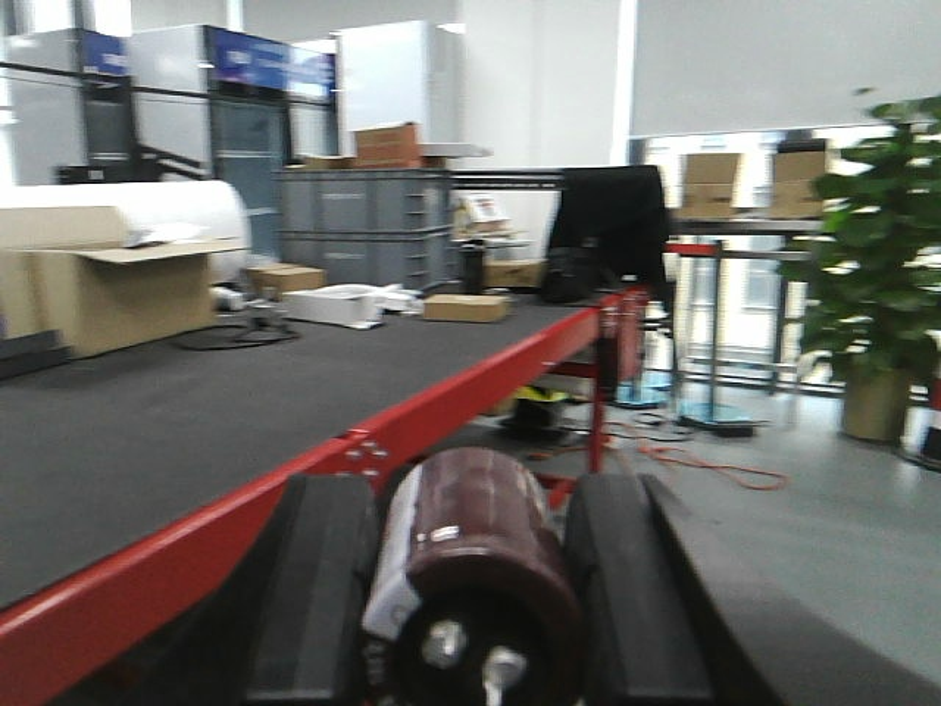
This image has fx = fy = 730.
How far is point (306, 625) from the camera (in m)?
0.081
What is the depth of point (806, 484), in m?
2.430
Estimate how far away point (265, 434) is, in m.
1.132
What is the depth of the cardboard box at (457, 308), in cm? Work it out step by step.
Real size ~ 21.8 cm
Edge pixels: (425, 308), (507, 308)
Apparent size = 507 - 425 = 82 px
Depth = focal length * real size / apparent size = 730 * 21.8 / 82 = 194.1 cm
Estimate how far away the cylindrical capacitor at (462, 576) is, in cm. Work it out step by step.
Real size ~ 2.4 cm
Edge pixels: (377, 576), (566, 576)
Apparent size = 566 - 377 = 189 px
Depth = focal length * real size / apparent size = 730 * 2.4 / 189 = 9.3 cm
